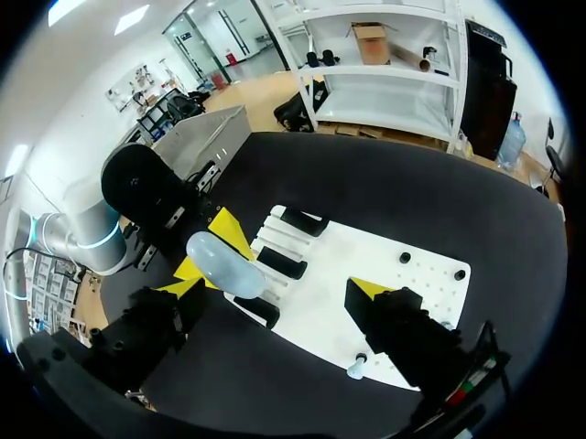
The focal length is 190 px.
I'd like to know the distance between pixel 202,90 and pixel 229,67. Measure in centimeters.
80.4
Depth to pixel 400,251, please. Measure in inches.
7.7
